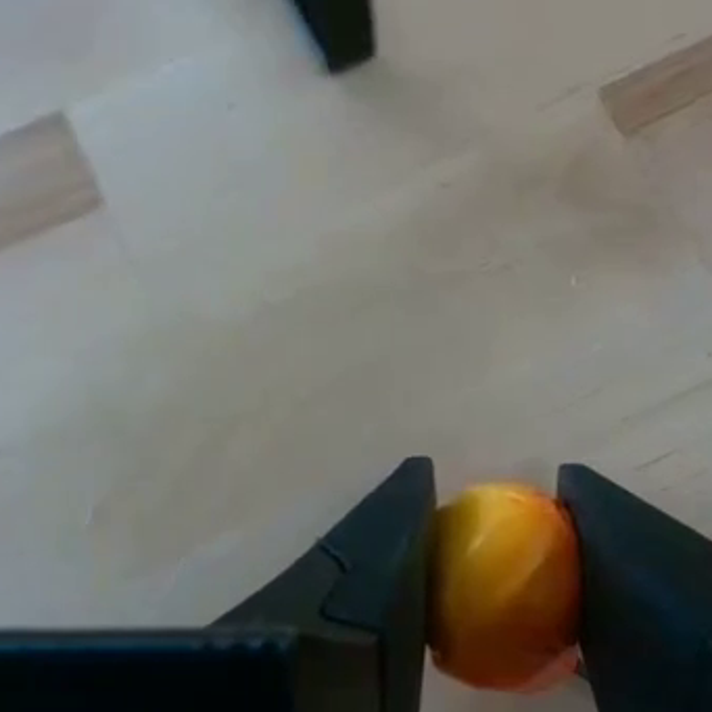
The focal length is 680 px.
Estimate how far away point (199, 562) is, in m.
0.116
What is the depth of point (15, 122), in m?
0.130
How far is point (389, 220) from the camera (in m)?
0.129
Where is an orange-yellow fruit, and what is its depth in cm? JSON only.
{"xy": [504, 606], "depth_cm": 8.8}
